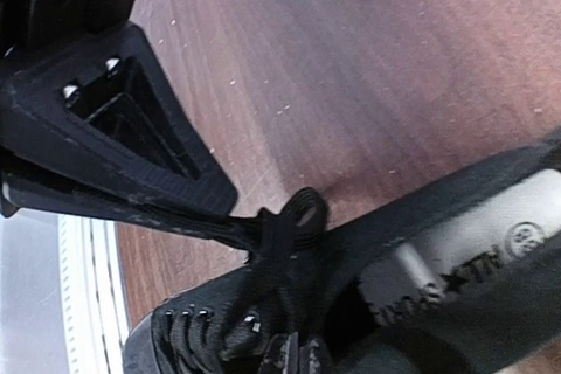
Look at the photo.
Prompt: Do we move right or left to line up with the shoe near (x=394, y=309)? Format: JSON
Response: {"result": "right"}

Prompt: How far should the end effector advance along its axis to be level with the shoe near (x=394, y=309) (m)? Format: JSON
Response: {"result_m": 0.018}

